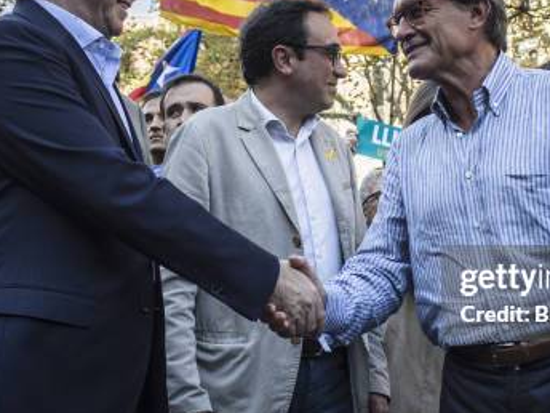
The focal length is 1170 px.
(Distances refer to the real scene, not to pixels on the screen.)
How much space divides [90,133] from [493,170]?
1.11m

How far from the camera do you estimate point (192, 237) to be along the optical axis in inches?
116

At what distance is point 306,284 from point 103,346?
0.64 meters

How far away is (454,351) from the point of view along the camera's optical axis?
3273 mm

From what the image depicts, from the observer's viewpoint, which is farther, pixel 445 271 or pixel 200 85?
pixel 200 85

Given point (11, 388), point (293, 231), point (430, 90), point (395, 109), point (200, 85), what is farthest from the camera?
point (395, 109)

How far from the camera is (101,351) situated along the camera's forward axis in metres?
2.82

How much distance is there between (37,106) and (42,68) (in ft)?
0.35

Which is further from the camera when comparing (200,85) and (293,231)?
(200,85)

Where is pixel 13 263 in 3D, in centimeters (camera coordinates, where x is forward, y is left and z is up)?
(273, 60, -13)

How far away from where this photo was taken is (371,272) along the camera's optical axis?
139 inches

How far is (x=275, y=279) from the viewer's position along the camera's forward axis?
3.02 metres

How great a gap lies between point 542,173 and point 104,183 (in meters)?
1.18

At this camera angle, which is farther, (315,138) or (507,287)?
(315,138)

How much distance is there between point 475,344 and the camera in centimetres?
316

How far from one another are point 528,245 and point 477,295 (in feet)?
0.64

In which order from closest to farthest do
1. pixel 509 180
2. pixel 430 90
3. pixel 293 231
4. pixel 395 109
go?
pixel 509 180 → pixel 293 231 → pixel 430 90 → pixel 395 109

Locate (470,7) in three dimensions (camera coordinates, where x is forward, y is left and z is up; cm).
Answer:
(350, -59, 60)

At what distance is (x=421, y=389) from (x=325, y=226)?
1214 millimetres

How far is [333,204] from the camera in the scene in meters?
4.10

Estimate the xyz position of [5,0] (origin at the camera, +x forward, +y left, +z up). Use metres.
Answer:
(19.32, 4.37, 3.34)

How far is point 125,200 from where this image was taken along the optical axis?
9.40 ft

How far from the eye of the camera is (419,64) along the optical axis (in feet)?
11.5
